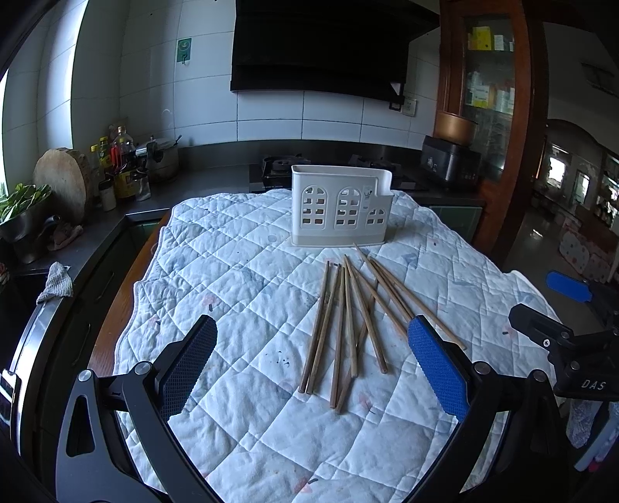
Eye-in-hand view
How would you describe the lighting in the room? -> Fairly dim, with some daylight
is the point at x=436, y=321 closer than 0.6 m to the camera
Write 1 for yes and 0 for no. -> 1
Give the depth of the quilted cloth at x=240, y=279 relative to the camera. Use m. Digits only. -> 0.364
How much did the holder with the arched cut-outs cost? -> The photo can't tell us what the holder cost.
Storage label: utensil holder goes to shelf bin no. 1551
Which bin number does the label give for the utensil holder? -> The label gives bin number 1551.
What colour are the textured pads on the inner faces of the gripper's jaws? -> Blue
Assess if the point at x=257, y=310 is at a larger distance from the camera than the white utensil holder at x=341, y=211. Write 1 for yes and 0 for no. -> 0
Could you tell me how far apart the white utensil holder at x=341, y=211 and the quilted cloth at x=240, y=279 really are? Use m. Digits only. -> 0.212
